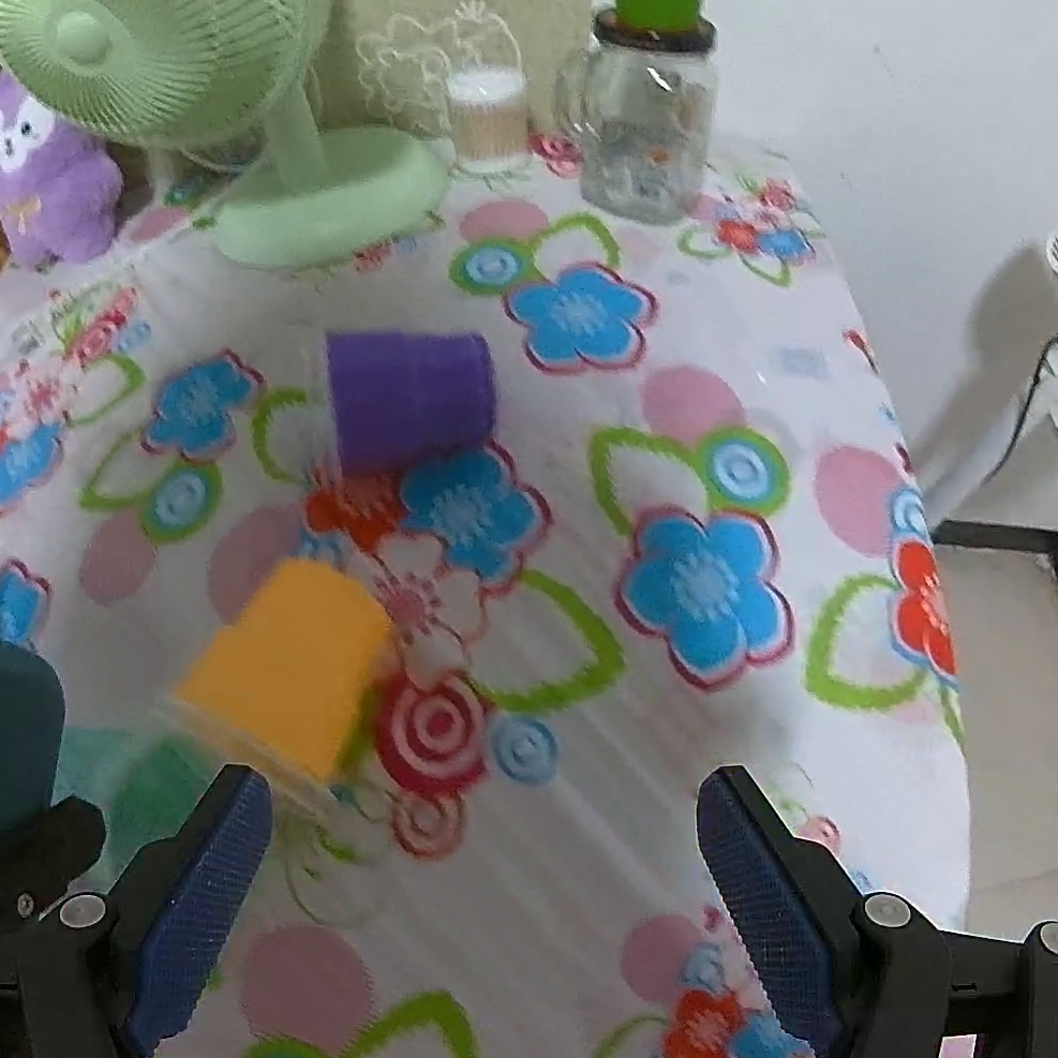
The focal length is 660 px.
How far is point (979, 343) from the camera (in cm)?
56.8
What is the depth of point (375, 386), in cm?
26.0
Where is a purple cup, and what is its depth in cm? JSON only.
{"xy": [412, 395], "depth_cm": 26.5}
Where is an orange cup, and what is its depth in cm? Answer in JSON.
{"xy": [284, 668], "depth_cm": 21.9}
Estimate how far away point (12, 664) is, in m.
0.123
